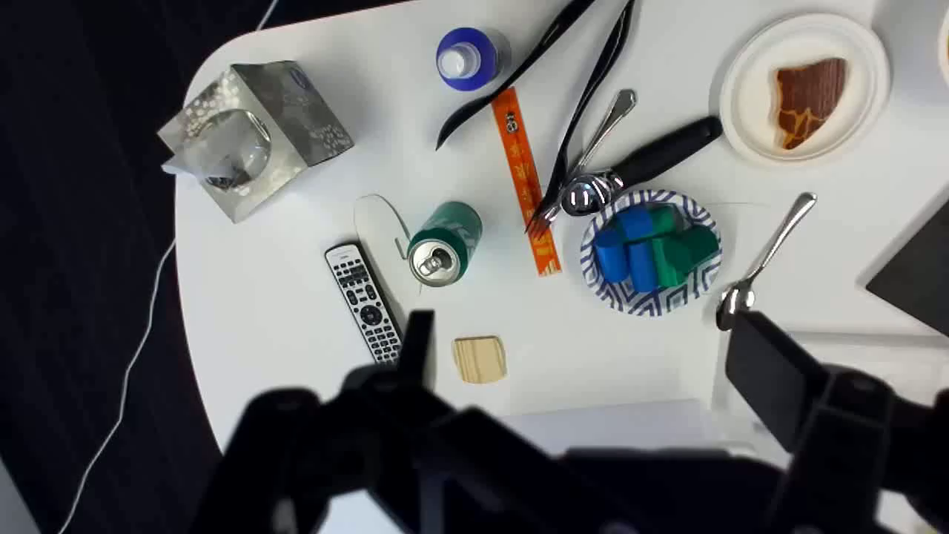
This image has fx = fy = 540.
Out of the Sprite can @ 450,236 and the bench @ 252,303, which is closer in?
the Sprite can
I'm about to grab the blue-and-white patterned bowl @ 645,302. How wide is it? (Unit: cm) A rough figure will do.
15 centimetres
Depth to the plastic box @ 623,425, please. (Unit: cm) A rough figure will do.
71 centimetres
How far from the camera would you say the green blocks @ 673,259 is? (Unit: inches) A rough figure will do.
23 inches
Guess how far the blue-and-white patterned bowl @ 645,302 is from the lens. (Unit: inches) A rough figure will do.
25 inches
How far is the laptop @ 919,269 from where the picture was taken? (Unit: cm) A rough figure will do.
60 centimetres
